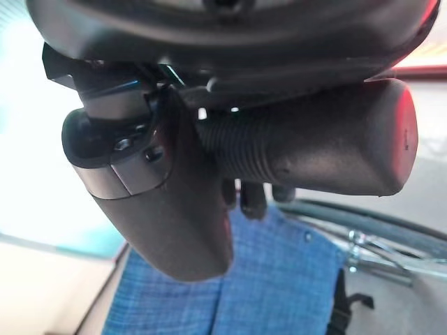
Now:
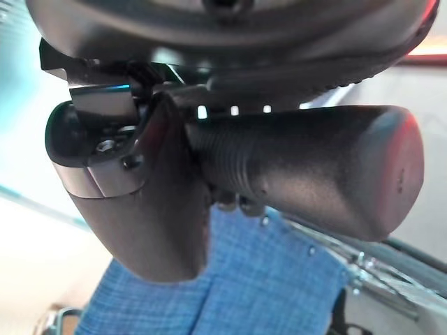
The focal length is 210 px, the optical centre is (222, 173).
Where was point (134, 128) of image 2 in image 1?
moved
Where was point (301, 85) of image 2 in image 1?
on the gripper
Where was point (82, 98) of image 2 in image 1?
moved
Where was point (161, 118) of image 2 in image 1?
on the gripper
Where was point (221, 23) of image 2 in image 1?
on the gripper
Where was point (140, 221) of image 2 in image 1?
moved
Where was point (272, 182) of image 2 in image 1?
moved
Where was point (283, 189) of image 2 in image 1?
moved
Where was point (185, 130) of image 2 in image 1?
on the gripper
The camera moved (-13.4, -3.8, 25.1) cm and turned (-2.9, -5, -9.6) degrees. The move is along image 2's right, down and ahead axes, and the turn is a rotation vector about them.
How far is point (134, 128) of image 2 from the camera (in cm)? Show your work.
In image 1: it moved, so can't triangulate
Depth by eye ~ 6.0 cm
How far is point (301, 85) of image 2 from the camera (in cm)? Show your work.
In image 1: it moves with the camera, so can't triangulate
Depth by eye ~ 6.1 cm
